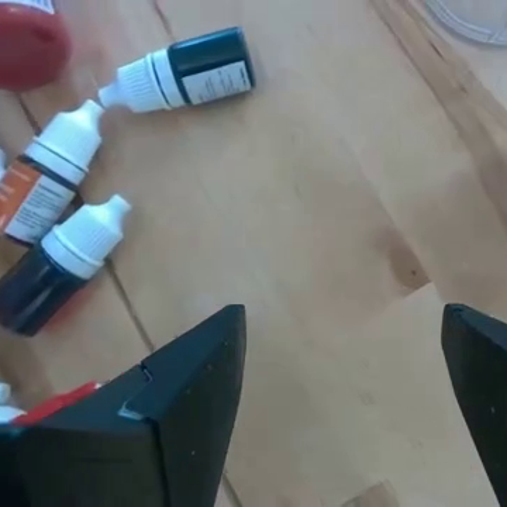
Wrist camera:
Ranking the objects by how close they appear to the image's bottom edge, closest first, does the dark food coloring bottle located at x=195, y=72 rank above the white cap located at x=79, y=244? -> no
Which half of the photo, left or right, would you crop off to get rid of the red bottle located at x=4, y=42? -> left
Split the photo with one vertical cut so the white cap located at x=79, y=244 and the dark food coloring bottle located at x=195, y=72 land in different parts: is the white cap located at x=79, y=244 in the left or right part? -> left
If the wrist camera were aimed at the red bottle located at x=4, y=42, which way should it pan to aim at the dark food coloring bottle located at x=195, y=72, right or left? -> right
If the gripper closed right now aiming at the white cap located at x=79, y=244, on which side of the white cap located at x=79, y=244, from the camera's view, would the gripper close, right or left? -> right
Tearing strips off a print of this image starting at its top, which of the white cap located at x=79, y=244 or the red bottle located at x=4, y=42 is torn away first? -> the red bottle
